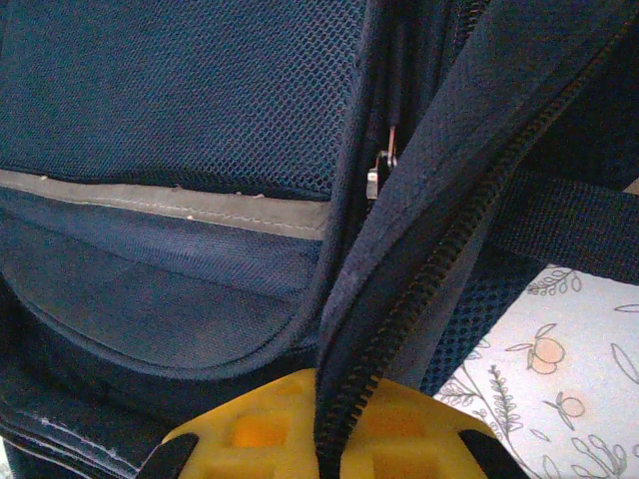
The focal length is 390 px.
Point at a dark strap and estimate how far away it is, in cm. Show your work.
Position in the image: (560, 222)
Opposite edges: (562, 265), (582, 184)
Apparent size = √((582 − 562)² + (265 − 184)²) = 83 px
Actual size ≈ 2.5 cm
Distance = focal length × actual size ÷ apparent size = 390 × 2.5 ÷ 83 = 11.7 cm
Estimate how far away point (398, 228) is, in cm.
7.5
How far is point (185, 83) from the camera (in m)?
0.147
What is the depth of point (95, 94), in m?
0.173
